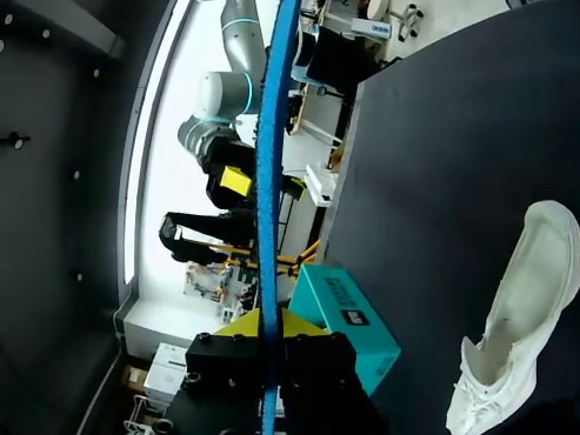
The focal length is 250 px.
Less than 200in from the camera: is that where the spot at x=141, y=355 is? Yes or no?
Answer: Yes.
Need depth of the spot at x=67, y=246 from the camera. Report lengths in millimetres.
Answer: 2180mm.
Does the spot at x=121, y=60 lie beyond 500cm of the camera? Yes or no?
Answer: No.
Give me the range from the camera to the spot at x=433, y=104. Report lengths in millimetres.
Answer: 432mm.
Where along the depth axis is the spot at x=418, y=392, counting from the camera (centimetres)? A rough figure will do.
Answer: 31cm.
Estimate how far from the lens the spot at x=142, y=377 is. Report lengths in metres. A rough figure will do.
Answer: 2.12m.
